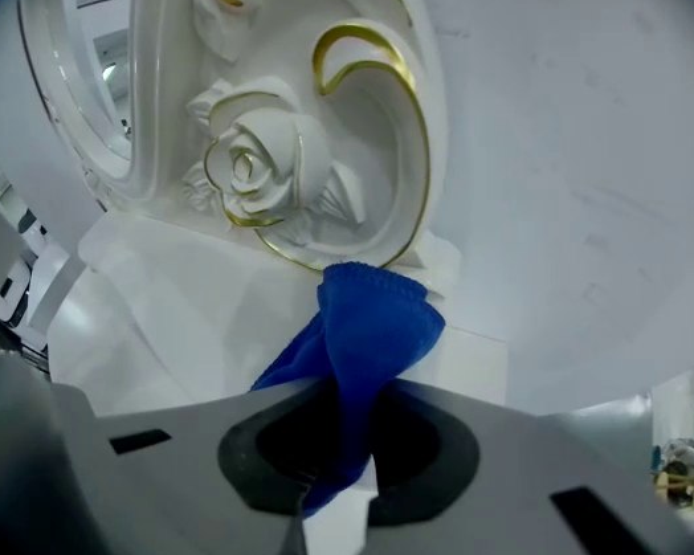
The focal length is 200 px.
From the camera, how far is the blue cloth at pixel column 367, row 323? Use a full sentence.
Looking through the camera, the blue cloth at pixel column 367, row 323 is about 3.8 inches away.
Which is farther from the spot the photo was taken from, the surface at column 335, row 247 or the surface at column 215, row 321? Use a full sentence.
Between the surface at column 335, row 247 and the surface at column 215, row 321, the one lying at greater depth is the surface at column 215, row 321.
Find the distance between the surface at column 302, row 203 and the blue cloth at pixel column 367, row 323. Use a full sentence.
The surface at column 302, row 203 and the blue cloth at pixel column 367, row 323 are 2.8 inches apart.
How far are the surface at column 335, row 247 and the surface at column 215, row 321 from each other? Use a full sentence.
A string stretched from the surface at column 335, row 247 to the surface at column 215, row 321 would measure 4.8 inches.
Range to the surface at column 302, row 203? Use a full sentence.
From the lens, the surface at column 302, row 203 is about 4.1 inches away.
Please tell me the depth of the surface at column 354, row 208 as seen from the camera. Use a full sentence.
The picture puts the surface at column 354, row 208 at a depth of 3.8 inches.
